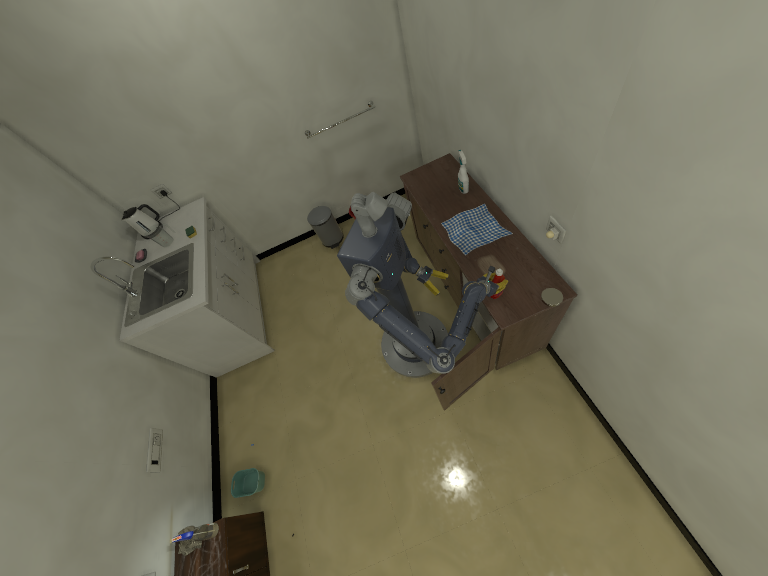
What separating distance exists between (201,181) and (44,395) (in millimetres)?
1764

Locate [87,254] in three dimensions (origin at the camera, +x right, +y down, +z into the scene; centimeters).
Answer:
(-198.4, -22.4, 205.9)

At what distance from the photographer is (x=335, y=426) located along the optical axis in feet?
7.506

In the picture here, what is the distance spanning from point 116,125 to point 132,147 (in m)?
0.156

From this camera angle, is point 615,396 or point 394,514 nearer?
point 615,396

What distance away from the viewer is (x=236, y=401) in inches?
101.94

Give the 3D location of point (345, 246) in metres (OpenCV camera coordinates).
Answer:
(-0.164, -0.177, 1.313)

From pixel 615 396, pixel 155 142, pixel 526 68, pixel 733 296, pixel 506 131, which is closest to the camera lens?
pixel 733 296

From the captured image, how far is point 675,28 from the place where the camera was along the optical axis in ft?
2.367

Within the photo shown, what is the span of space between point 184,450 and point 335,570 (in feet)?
4.119

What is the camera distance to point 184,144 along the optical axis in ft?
7.564

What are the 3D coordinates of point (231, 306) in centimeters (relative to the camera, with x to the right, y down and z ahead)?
(-117.3, 14.2, 236.8)

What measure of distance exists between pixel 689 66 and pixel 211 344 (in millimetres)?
2793

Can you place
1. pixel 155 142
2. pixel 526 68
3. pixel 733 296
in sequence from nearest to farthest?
pixel 733 296
pixel 526 68
pixel 155 142

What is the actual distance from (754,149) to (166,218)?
130.06 inches

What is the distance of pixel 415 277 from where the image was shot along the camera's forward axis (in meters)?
2.789

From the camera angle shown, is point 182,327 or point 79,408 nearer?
point 79,408

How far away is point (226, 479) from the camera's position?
7.490 ft

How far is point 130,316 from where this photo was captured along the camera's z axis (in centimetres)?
208.2

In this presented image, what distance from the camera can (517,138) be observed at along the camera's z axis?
4.855 ft

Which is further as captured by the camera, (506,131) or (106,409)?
(106,409)

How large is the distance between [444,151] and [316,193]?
4.201 ft

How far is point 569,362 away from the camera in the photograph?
198.1 cm
